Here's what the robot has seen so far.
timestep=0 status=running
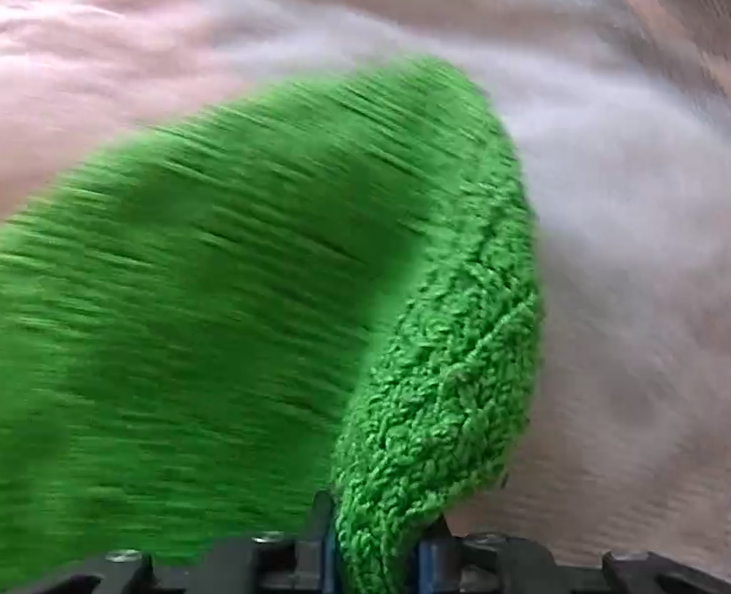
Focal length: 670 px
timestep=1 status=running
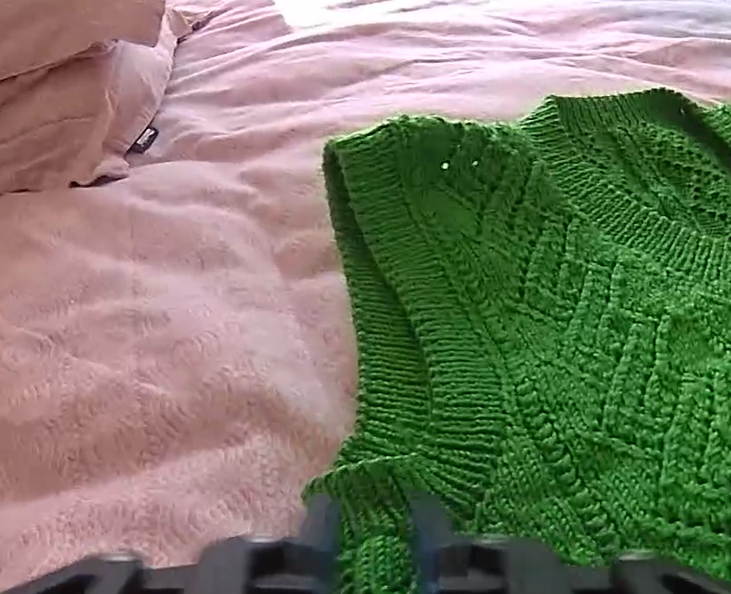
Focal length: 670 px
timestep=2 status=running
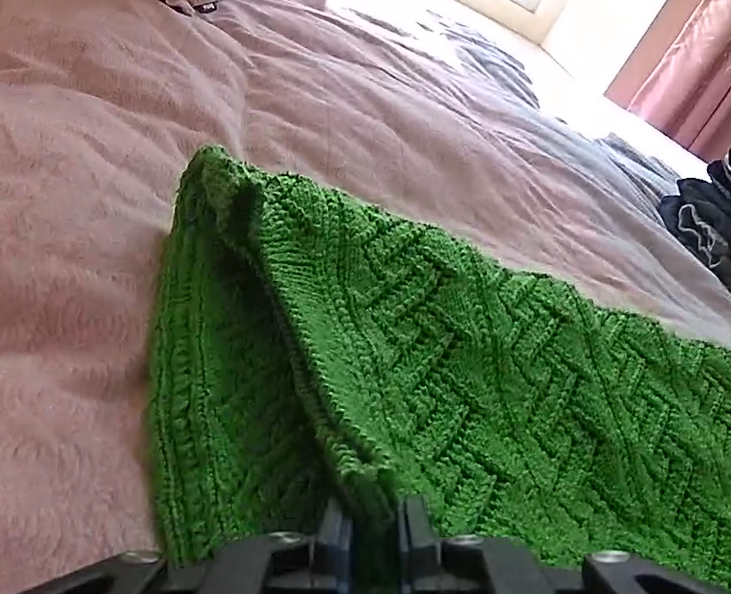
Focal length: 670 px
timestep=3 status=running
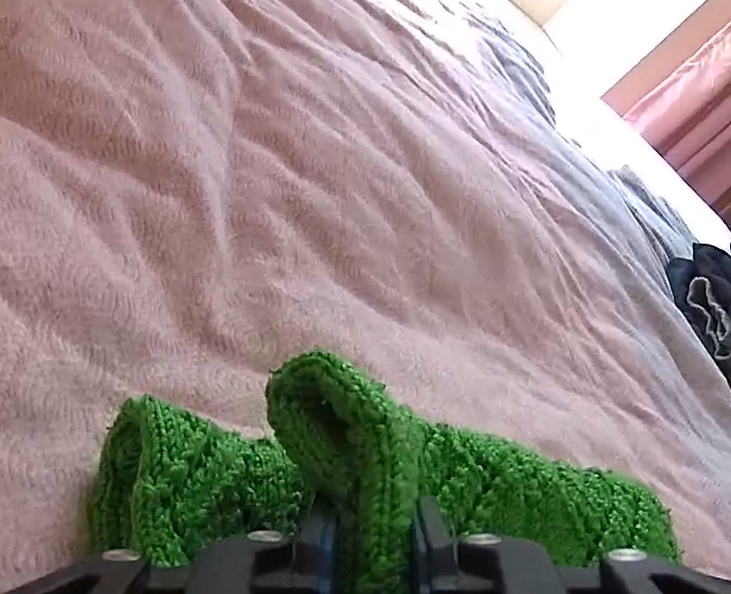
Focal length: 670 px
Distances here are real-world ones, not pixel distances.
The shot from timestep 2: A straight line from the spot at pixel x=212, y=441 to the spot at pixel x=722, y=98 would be 2.280 m long.
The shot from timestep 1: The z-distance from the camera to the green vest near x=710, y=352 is 0.199 m.
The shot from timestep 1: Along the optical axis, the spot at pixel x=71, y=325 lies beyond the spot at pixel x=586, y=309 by 0.042 m.
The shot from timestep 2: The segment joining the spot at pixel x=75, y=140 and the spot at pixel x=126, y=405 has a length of 0.172 m.
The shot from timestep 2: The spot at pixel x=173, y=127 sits 0.421 m from the camera.
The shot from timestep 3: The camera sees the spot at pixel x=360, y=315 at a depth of 0.330 m.
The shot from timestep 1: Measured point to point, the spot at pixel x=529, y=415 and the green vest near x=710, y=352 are 0.068 m apart.
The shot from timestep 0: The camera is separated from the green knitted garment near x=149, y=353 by 0.192 m.
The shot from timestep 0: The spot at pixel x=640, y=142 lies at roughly 0.300 m from the camera.
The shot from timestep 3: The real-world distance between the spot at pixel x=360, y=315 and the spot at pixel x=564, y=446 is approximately 0.138 m.
